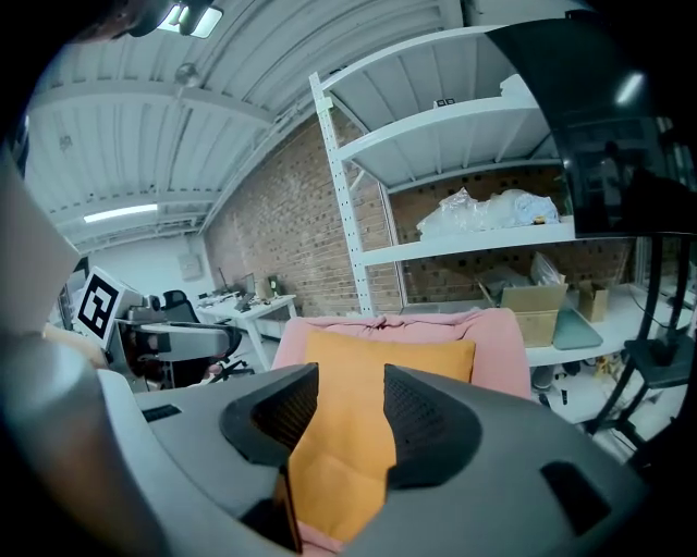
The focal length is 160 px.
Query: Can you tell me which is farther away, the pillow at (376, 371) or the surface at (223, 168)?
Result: Farther: the surface at (223, 168)
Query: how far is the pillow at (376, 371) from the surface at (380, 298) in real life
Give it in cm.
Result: Around 108.2 centimetres.
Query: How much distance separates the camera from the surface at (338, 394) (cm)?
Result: Approximately 28.7 centimetres.
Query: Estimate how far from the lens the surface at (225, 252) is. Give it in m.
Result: Maybe 2.653 metres.
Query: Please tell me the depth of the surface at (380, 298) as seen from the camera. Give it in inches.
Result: Approximately 53.2 inches.
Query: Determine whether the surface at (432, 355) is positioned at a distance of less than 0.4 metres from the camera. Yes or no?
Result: yes
